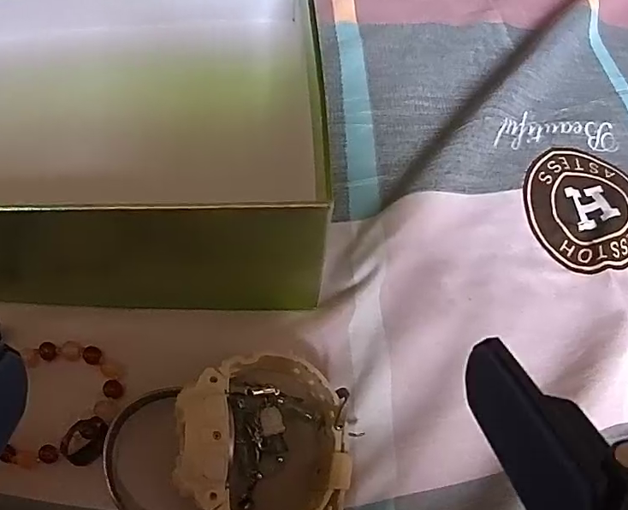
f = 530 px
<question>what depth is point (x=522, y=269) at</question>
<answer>approximately 23.4 centimeters</answer>
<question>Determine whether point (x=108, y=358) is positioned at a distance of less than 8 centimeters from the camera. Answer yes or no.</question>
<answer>no</answer>
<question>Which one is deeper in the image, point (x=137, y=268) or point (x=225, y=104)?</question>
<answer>point (x=225, y=104)</answer>
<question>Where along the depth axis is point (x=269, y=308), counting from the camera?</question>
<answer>approximately 21.5 centimeters</answer>
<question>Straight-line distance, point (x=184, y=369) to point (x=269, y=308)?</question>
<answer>approximately 4.2 centimeters</answer>
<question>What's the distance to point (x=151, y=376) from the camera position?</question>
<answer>approximately 19.8 centimeters</answer>
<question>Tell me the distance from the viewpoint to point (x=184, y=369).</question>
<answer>approximately 20.1 centimeters</answer>
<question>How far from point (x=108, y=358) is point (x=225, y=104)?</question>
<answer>approximately 15.0 centimeters</answer>
